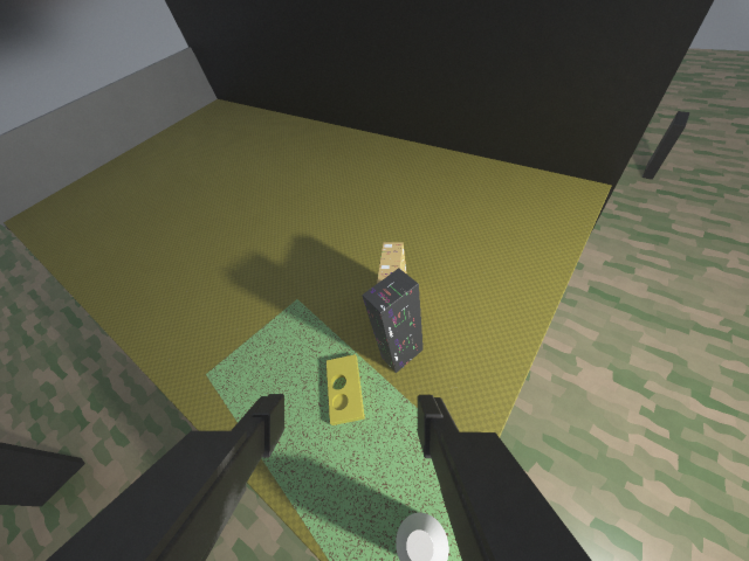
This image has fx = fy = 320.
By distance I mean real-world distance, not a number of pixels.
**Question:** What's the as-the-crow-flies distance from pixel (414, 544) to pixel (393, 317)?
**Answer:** approximately 0.290 metres

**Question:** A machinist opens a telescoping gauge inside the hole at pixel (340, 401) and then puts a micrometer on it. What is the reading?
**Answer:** approximately 0.033 metres

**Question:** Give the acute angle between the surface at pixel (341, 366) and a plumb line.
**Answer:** approximately 90 degrees

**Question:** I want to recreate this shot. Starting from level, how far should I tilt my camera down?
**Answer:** approximately 51 degrees

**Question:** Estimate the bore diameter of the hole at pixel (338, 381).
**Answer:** approximately 0.033 metres

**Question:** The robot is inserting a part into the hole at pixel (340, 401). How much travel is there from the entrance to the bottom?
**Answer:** approximately 0.010 metres

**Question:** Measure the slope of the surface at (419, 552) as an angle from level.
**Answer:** approximately 0 degrees

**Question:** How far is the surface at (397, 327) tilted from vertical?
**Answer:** approximately 0 degrees

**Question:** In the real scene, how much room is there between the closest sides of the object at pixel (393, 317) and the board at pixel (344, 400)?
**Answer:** approximately 0.055 metres

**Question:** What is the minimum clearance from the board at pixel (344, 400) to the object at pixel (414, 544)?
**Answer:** approximately 0.181 metres

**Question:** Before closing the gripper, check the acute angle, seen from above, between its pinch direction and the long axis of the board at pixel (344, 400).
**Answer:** approximately 81 degrees

